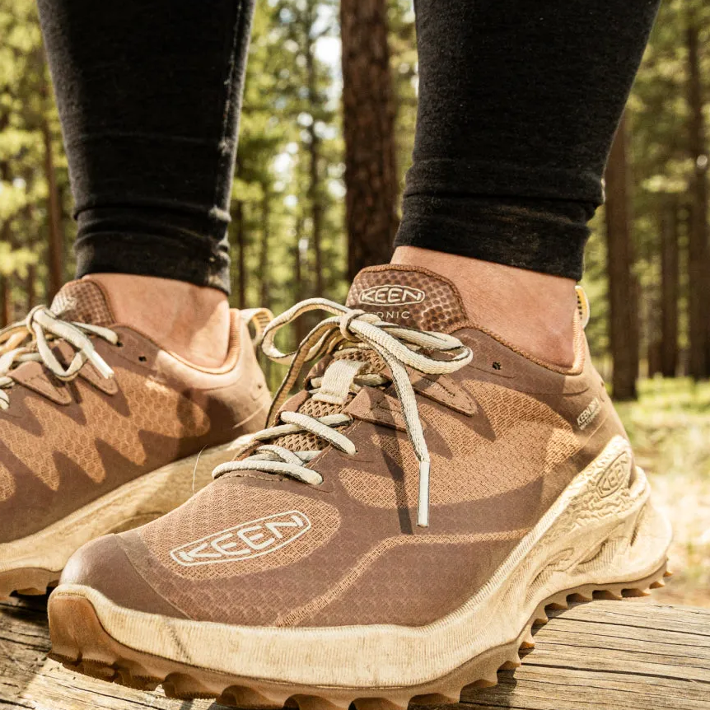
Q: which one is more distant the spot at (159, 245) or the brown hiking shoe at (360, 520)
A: The spot at (159, 245).
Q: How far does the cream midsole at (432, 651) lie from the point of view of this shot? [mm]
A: Roughly 356 mm.
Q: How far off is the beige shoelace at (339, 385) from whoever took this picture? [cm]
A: Roughly 41.5 cm.
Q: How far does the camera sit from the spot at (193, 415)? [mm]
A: Roughly 522 mm.
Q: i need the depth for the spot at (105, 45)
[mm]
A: Roughly 516 mm.
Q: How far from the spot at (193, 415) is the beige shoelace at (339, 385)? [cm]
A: Roughly 12.3 cm.
